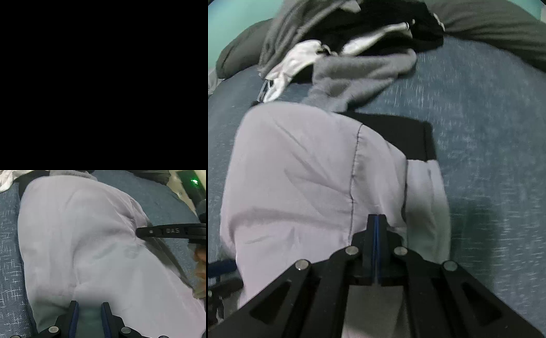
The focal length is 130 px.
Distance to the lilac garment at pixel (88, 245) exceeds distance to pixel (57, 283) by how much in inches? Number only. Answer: 1.6
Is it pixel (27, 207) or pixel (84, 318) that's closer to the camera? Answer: pixel (84, 318)
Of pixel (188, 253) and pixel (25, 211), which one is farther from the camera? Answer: pixel (188, 253)
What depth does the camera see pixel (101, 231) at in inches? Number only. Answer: 7.1
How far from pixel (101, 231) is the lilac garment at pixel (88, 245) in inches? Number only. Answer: 1.2
